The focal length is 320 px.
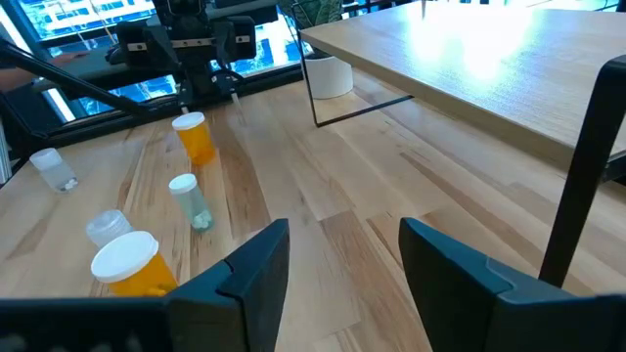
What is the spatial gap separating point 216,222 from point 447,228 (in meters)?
0.240

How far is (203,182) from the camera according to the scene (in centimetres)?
43.1

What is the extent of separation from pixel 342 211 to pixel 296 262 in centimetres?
7.6

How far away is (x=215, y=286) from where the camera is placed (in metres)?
0.062

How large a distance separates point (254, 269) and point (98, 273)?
0.712ft

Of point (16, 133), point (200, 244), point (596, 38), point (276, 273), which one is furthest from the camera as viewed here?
point (16, 133)

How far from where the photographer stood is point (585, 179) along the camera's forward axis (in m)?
0.120

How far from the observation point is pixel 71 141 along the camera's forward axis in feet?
2.096

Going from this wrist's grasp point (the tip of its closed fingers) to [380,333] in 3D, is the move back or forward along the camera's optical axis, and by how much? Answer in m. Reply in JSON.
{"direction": "forward", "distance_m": 0.114}

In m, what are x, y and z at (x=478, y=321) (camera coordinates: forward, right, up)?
(0.063, 0.032, -0.029)

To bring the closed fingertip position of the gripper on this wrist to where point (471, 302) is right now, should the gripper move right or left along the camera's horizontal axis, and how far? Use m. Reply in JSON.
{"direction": "right", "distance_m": 0.021}

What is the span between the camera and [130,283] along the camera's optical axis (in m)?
0.227

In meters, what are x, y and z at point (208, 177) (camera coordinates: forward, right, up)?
(0.439, -0.151, 0.000)

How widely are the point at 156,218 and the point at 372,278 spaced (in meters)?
0.270

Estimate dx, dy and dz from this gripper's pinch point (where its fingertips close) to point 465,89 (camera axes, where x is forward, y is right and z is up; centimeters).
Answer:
(7.2, 7.4, 6.9)

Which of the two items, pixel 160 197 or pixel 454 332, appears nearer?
pixel 454 332

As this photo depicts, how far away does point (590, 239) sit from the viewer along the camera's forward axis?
0.256 meters

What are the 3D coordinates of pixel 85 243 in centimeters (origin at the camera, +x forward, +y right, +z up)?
(36.2, -26.8, -7.7)

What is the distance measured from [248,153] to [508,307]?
0.449m

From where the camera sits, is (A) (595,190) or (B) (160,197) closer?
(A) (595,190)

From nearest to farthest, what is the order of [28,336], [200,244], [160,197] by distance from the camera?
[28,336], [200,244], [160,197]

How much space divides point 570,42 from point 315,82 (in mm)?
427

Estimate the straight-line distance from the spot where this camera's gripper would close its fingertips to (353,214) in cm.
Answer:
21.9

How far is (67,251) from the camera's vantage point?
35.6 centimetres

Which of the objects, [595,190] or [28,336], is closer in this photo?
[28,336]

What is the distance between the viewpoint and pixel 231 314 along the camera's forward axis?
0.054 metres

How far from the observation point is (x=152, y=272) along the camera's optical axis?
9.40 inches
